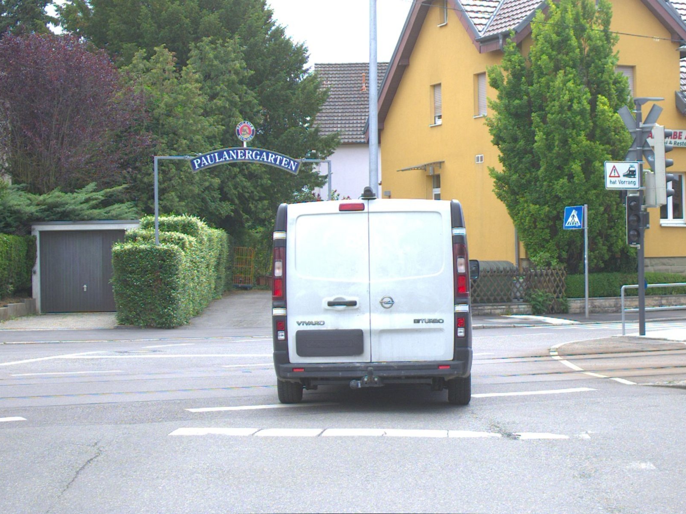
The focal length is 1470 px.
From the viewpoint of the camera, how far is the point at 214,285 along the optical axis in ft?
130

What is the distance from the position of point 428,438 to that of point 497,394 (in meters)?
3.77

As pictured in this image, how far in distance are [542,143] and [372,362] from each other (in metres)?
28.5

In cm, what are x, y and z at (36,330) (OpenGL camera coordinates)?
(-697, -166, -3347)

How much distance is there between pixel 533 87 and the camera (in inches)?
1601

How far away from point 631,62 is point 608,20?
186 cm

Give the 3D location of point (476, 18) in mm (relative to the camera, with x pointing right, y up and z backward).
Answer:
(4006, 7104, -44012)

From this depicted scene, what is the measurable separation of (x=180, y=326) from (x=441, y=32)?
55.1ft

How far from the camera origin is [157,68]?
46928mm

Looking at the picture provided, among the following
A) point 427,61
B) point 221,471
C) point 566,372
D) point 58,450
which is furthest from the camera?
point 427,61

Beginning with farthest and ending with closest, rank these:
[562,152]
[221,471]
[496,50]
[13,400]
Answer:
[496,50] → [562,152] → [13,400] → [221,471]

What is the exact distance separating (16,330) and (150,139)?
1189 centimetres

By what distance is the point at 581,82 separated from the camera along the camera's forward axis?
39425 mm

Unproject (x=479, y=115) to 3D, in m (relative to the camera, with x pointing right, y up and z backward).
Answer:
(4.16, 4.28, -44.71)

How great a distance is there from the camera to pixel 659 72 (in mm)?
43313

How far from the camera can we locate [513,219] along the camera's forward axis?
1692 inches

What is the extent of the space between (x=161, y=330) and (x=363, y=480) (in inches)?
979

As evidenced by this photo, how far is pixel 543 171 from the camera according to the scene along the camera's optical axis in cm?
4001

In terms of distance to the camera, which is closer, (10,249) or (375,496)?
(375,496)

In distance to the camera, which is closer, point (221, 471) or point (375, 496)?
point (375, 496)

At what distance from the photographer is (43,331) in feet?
107

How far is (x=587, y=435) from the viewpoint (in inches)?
468
